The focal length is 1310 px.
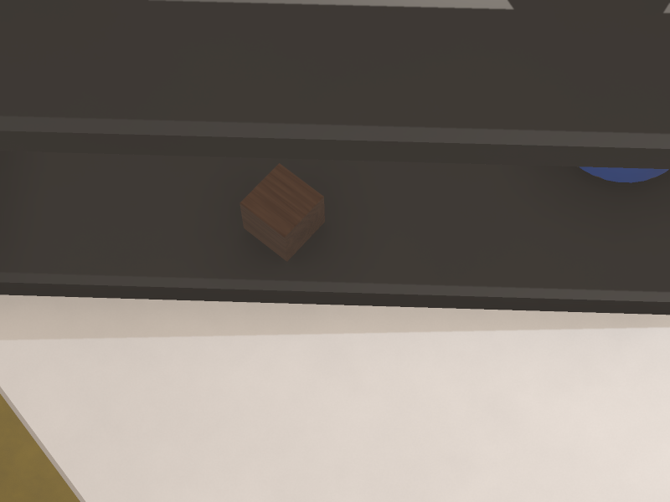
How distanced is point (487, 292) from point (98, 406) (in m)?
0.20

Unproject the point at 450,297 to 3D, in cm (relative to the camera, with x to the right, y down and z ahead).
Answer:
(5.6, 2.3, 63.8)

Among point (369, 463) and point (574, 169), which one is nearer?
point (369, 463)

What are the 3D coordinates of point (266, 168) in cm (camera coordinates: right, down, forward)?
(-3.5, -4.2, 66.7)

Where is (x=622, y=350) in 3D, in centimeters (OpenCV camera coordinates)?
(14.1, 4.9, 64.0)

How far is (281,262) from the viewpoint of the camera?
0.65 m

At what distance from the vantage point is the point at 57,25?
52.7cm

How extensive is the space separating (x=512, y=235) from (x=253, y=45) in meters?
0.19

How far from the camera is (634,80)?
0.51 metres

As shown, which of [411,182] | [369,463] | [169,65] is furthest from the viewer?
[411,182]

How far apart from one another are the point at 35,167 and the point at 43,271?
0.06m

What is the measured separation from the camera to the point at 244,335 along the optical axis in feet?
2.12

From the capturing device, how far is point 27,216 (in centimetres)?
65.7

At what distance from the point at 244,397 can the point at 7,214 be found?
0.15 m

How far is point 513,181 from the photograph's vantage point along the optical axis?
0.66 metres

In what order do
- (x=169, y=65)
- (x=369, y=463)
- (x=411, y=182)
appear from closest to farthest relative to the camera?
(x=169, y=65) < (x=369, y=463) < (x=411, y=182)

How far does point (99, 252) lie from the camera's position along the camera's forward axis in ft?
2.12

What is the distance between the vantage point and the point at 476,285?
63.8 centimetres

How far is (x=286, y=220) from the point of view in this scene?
62.2 centimetres

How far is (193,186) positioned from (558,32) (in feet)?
0.72

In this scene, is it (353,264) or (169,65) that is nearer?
(169,65)

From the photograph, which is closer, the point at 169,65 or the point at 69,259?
the point at 169,65

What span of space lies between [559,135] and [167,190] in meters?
0.23
